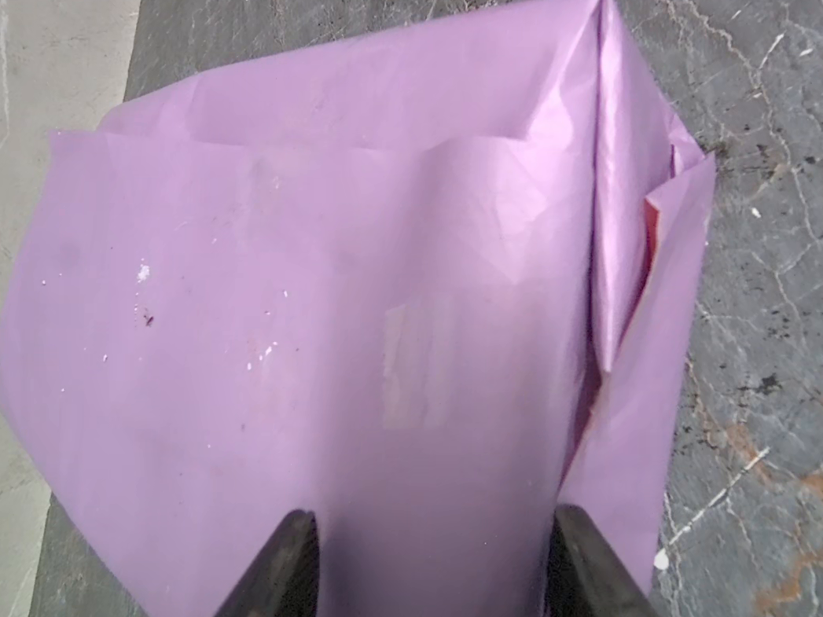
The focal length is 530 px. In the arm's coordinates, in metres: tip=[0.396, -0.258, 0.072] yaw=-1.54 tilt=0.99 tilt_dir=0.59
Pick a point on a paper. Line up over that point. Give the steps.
Paper: pixel (335, 290)
Where the gripper would land: (430, 553)
Offset right in the image ≈ -0.013 m
Offset up in the image ≈ 0.044 m
Image right, in the arm's axes = (cos(yaw), sin(yaw)) = (cos(-1.54), sin(-1.54)) = (0.031, -1.000)
Image up, in the arm's axes = (-sin(yaw), cos(yaw)) = (1.000, 0.031)
Move = offset right * image right + offset up * image up = -0.013 * (0.031, -1.000) + 0.044 * (1.000, 0.031) = (0.044, 0.014) m
Goal = tip + move = (0.396, -0.258) + (0.044, 0.014) = (0.440, -0.244) m
Distance to move = sqrt(0.044^2 + 0.014^2) = 0.046 m
Already lined up (within 0.02 m)? 0.046 >= 0.02, so no
